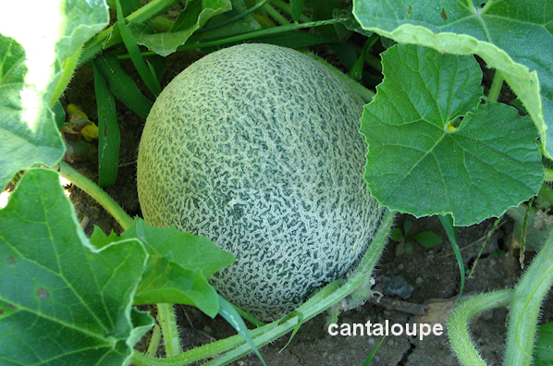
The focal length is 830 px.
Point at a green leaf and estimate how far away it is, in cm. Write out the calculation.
Position in the image: (442, 146)
Opposite edges: (383, 81), (516, 205)
Apparent span = √((516 − 383)² + (205 − 81)²) = 182 px
Physical span ≈ 10.2 cm
Distance from the camera = focal length × physical span ÷ apparent span = 830 × 10.2 ÷ 182 = 46.5 cm
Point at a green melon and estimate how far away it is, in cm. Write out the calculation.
Position in the image: (262, 172)
Opposite edges: (208, 55), (313, 288)
Apparent span = √((313 − 208)² + (288 − 55)²) = 256 px
Physical span ≈ 15.2 cm
Distance from the camera = focal length × physical span ÷ apparent span = 830 × 15.2 ÷ 256 = 49.3 cm
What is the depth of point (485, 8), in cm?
46.7
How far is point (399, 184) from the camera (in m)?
0.463
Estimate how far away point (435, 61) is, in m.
0.471
